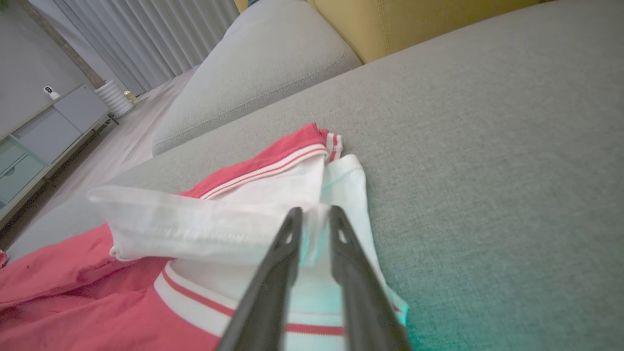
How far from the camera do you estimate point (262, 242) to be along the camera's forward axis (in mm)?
116

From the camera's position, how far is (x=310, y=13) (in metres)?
0.887

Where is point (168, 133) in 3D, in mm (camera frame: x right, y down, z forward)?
(-343, -148, 568)

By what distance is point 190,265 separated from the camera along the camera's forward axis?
5.73 inches

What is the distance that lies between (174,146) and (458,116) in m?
0.582

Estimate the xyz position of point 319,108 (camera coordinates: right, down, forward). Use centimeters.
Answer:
(0.8, -9.6, 26.8)

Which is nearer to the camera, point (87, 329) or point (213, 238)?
point (213, 238)

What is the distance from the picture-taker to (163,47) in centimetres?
305.7

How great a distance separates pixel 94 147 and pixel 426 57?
121.88 inches

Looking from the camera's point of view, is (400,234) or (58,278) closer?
(400,234)

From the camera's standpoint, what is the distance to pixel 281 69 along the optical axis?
0.526 m

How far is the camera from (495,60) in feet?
0.711

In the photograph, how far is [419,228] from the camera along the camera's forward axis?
135mm

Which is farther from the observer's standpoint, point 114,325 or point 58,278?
point 58,278

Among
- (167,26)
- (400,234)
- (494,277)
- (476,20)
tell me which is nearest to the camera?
(494,277)

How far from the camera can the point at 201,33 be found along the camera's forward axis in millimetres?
3018

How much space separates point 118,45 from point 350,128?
13.702ft

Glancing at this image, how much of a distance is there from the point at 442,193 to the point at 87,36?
14.548 ft

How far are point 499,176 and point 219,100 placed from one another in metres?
0.563

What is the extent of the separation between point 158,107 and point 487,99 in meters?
2.937

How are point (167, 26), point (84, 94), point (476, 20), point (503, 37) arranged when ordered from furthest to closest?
point (167, 26), point (84, 94), point (476, 20), point (503, 37)

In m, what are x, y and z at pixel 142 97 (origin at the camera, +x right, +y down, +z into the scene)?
(-2.325, -1.342, 3.230)

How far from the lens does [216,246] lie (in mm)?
116
